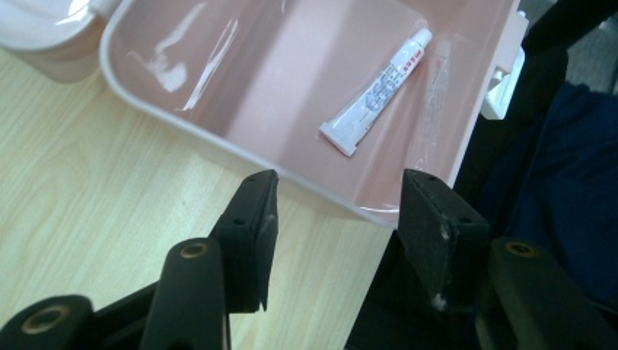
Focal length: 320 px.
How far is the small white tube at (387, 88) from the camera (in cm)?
27.8
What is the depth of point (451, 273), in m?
0.074
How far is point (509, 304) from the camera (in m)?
0.059
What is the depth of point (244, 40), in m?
0.264
